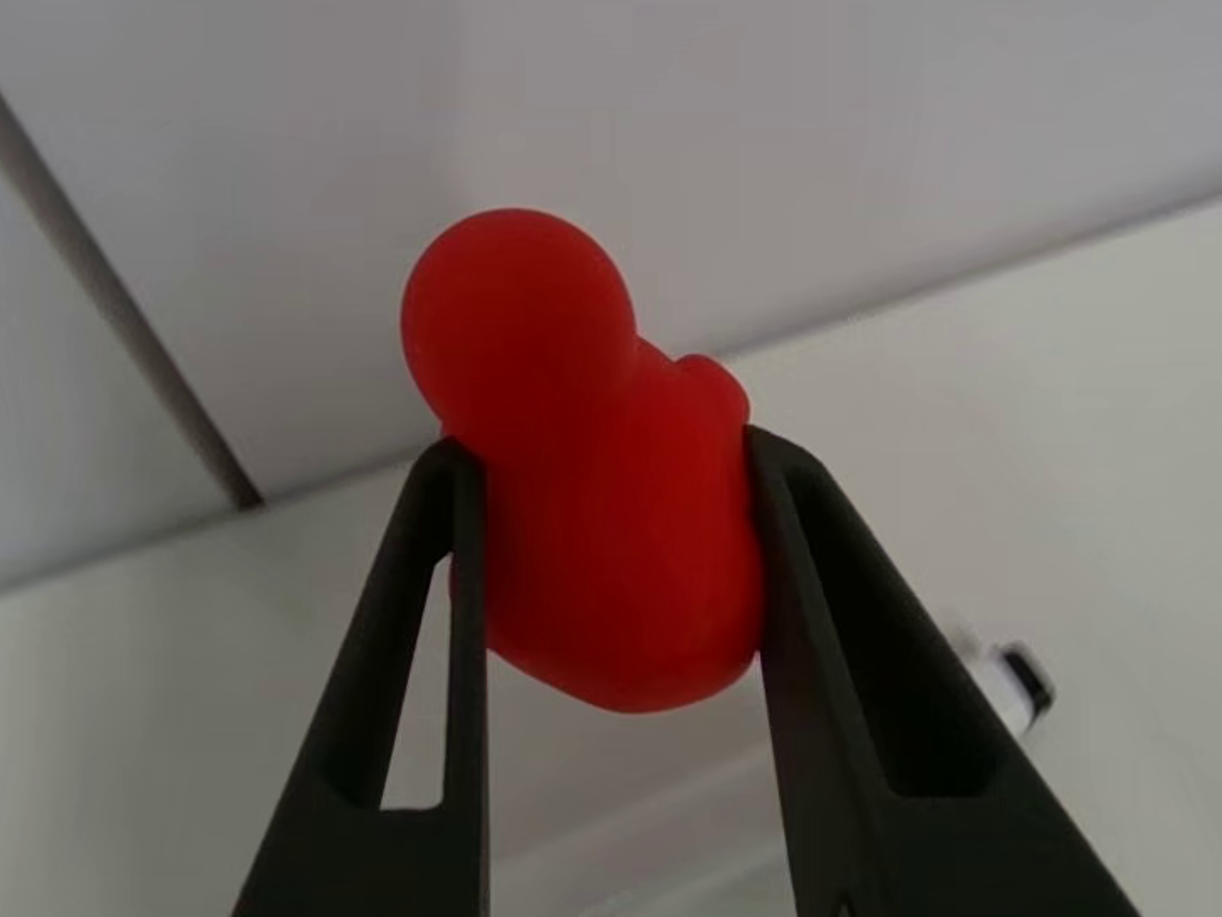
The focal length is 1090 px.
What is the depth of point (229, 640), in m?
0.216
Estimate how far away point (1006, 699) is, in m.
0.180
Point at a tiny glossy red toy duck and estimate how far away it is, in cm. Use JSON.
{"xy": [601, 477], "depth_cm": 11.4}
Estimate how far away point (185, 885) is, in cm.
19.2
